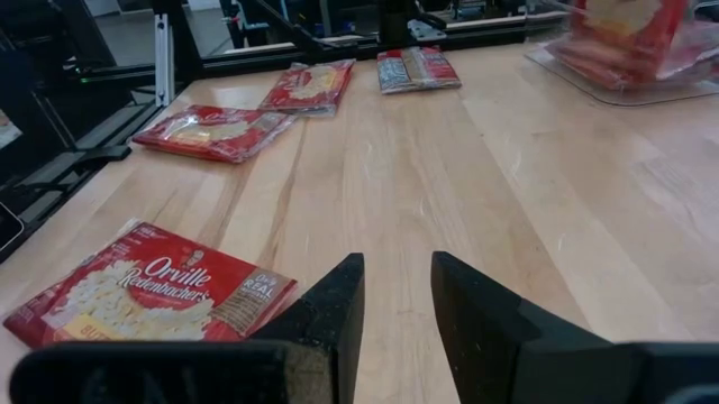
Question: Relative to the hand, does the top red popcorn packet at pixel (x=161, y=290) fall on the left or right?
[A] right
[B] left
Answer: B

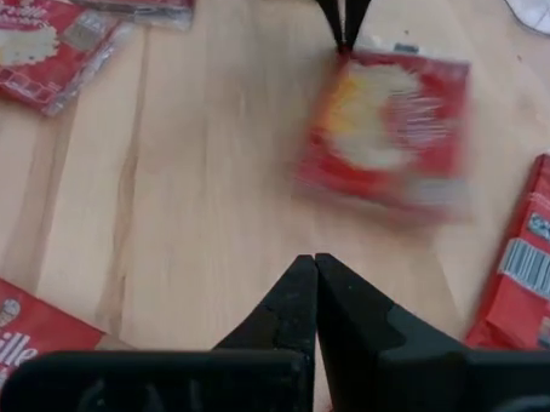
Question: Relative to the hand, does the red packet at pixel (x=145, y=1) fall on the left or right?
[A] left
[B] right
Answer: A

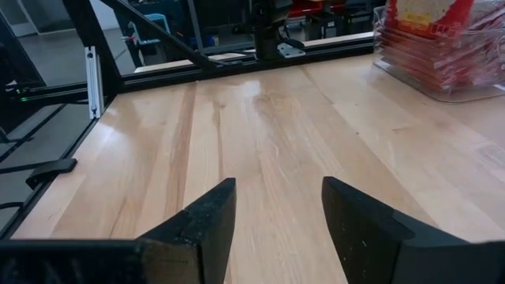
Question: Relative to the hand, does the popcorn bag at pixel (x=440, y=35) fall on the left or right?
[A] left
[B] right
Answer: B

